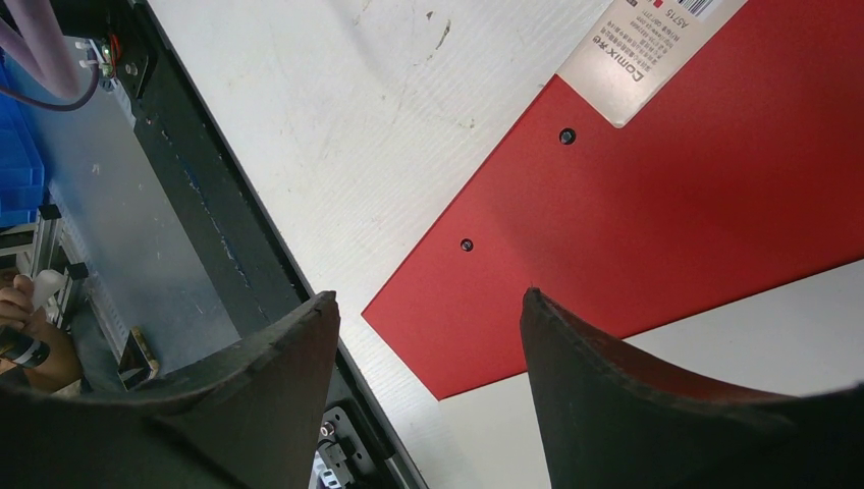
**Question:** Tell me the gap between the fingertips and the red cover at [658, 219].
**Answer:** 0.125 m

